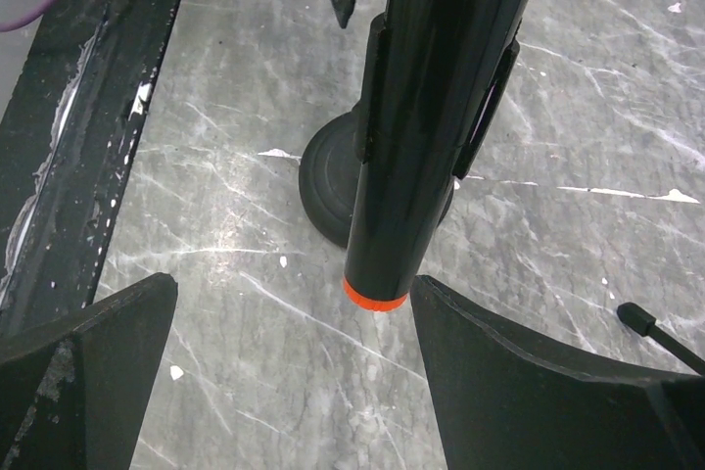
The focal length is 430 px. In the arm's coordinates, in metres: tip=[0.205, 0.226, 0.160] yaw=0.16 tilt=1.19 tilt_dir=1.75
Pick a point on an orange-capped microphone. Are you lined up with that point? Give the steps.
Orange-capped microphone: pixel (443, 48)
Going straight down, the gripper lands at: (307, 329)
Offset right in the picture ≈ 0.047 m
Offset up in the picture ≈ 0.056 m
Picture right, in the arm's axes = (cos(yaw), sin(yaw)) = (cos(0.16), sin(0.16)) = (0.987, 0.159)
Picture up, in the arm's axes = (-sin(yaw), cos(yaw)) = (-0.159, 0.987)
Move = offset right * picture right + offset up * picture up = 0.047 * (0.987, 0.159) + 0.056 * (-0.159, 0.987) = (0.037, 0.063) m
Goal = tip + move = (0.205, 0.226) + (0.037, 0.063) = (0.242, 0.289) m
Distance to move = sqrt(0.037^2 + 0.063^2) = 0.073 m
Lined up (within 0.02 m)? 0.073 >= 0.02, so no
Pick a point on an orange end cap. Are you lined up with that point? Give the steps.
Orange end cap: pixel (379, 305)
Going straight down, the gripper lands at: (307, 329)
Offset right in the picture ≈ 0.039 m
Offset up in the picture ≈ 0.001 m
Picture right, in the arm's axes = (cos(yaw), sin(yaw)) = (cos(0.16), sin(0.16)) = (0.987, 0.159)
Picture up, in the arm's axes = (-sin(yaw), cos(yaw)) = (-0.159, 0.987)
Move = offset right * picture right + offset up * picture up = 0.039 * (0.987, 0.159) + 0.001 * (-0.159, 0.987) = (0.038, 0.007) m
Goal = tip + move = (0.205, 0.226) + (0.038, 0.007) = (0.243, 0.233) m
Distance to move = sqrt(0.038^2 + 0.007^2) = 0.039 m
Lined up (within 0.02 m)? 0.039 >= 0.02, so no
